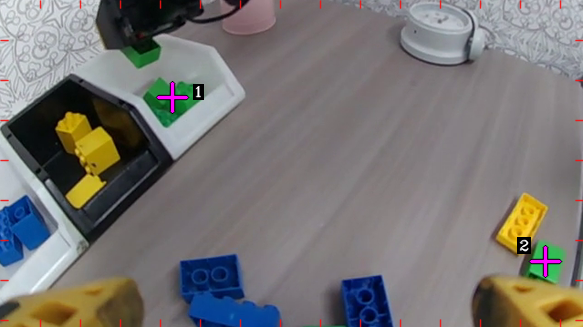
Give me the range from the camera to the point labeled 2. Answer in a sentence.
The point labeled 2 sits 26.2 centimeters from the camera.
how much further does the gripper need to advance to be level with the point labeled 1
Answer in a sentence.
Measured along the approach axis, the fingertips are short of the point labeled 1 by 32.1 centimeters.
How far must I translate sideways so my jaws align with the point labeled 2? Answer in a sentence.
Seen from the wrist camera, the point labeled 2 is offset from the fingertips by 21.3 centimeters right.
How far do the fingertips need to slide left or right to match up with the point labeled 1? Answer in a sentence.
Laterally, the point labeled 1 lies away from the gripper tips by 14.4 centimeters left.
